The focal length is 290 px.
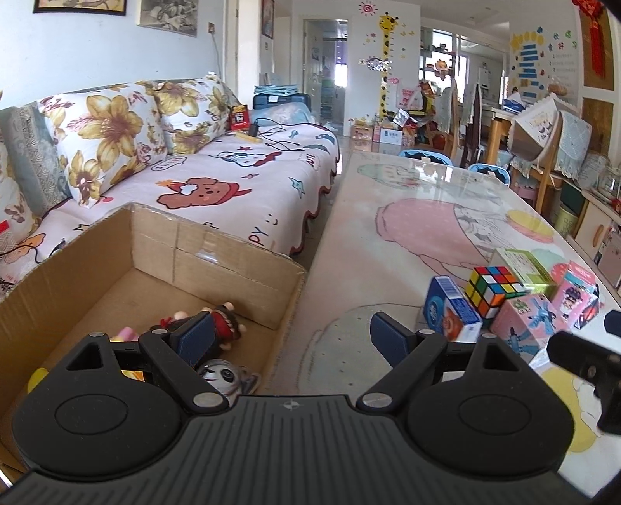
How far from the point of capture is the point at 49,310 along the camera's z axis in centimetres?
19.0

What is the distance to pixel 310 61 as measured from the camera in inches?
154.98

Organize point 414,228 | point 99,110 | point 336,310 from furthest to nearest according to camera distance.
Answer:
point 99,110, point 414,228, point 336,310

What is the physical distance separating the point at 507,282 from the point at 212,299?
1.071ft

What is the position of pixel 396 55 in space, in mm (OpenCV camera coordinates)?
(1462, -2743, 3303)

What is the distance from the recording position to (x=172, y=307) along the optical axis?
297 mm

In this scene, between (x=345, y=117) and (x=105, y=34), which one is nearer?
(x=105, y=34)

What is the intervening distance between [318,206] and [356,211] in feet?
2.03

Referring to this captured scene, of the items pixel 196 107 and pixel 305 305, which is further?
pixel 196 107

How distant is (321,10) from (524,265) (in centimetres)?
450.6

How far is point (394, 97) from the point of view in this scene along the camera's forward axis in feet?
11.85

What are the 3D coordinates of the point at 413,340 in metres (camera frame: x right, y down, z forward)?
(0.043, 0.034, 0.095)

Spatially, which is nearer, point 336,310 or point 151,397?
point 151,397

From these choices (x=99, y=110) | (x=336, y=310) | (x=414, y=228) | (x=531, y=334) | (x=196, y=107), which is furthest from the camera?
(x=196, y=107)

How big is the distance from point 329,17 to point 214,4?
2.56m

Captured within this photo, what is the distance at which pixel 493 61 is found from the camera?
3.43 metres

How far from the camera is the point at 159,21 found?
106.6cm

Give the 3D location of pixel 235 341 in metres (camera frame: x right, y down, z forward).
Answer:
(-0.061, 0.097, 0.281)

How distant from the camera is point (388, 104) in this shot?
3.69 m

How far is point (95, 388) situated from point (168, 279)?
28.7cm

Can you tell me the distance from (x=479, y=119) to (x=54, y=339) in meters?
2.44

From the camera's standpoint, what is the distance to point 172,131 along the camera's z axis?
1124 mm

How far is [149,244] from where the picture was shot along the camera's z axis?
0.998ft
